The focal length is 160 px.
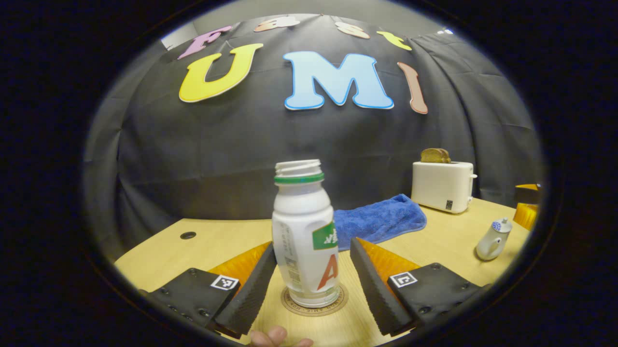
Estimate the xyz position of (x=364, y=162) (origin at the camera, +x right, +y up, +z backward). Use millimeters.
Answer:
(173, 53, -493)

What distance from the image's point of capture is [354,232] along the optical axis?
1.071ft

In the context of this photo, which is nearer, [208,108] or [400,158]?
[208,108]

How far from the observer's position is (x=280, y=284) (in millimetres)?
196

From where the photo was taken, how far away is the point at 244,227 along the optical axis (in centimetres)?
44.0

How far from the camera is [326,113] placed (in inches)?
17.53

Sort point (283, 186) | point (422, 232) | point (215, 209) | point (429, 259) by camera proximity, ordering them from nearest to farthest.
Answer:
point (283, 186) → point (429, 259) → point (422, 232) → point (215, 209)

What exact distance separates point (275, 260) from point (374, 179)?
0.467 m

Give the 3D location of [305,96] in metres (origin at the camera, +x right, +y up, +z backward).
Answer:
(-0.020, 0.284, -0.424)

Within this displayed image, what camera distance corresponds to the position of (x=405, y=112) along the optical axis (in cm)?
48.6

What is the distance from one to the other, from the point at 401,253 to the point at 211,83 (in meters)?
0.782

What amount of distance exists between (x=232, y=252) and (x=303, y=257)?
0.296 m

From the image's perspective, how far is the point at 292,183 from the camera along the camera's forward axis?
0.338 ft

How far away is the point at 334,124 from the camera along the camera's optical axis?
45.5 centimetres

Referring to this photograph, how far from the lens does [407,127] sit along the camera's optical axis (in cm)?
49.7

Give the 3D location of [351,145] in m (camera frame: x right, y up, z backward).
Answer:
(0.125, 0.111, -0.476)

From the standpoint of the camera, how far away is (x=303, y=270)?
10.4 centimetres

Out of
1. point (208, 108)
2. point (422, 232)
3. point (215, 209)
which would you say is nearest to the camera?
point (422, 232)

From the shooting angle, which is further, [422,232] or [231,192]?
[231,192]

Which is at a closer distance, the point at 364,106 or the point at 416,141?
the point at 364,106

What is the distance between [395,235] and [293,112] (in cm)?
47.6

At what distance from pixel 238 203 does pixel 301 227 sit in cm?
44.2

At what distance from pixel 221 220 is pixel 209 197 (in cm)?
10.3
